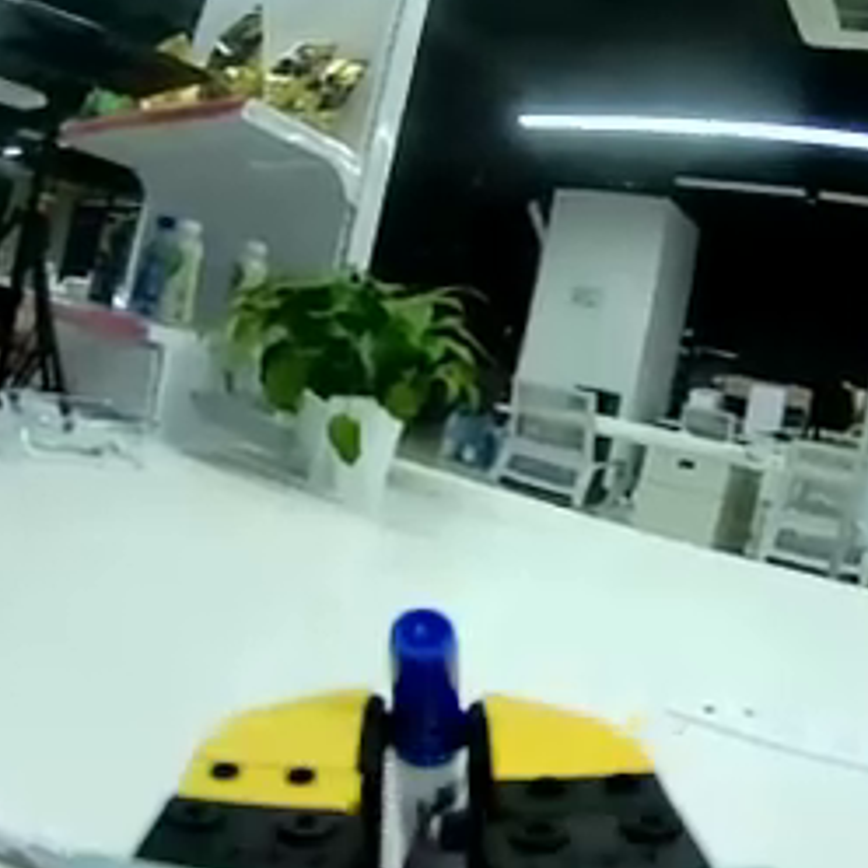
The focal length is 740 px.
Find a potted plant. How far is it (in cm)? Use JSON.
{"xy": [351, 355], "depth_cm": 92.2}
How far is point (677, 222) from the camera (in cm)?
581.9
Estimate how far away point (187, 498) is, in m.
0.781
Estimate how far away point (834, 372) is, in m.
5.244
